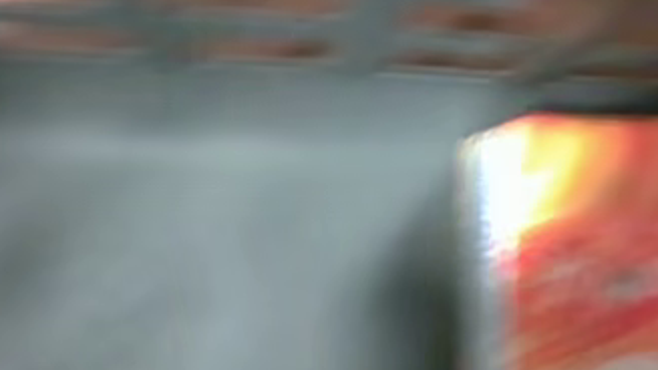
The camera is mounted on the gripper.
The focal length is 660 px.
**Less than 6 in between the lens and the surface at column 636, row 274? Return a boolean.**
true

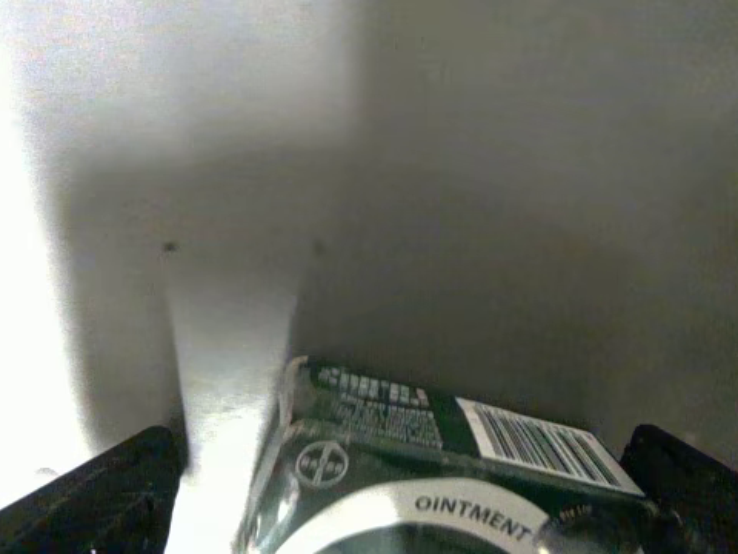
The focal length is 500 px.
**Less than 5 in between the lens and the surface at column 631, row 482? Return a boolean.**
true

